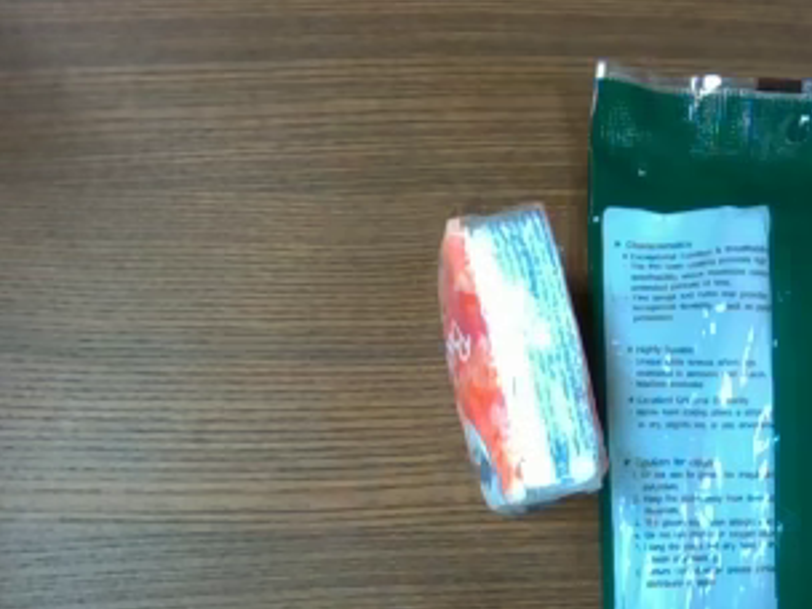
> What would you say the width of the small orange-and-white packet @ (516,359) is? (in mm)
Roughly 35 mm.
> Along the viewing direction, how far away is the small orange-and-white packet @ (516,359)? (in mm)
Roughly 211 mm.
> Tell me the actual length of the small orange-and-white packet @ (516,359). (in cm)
Roughly 7.3 cm.
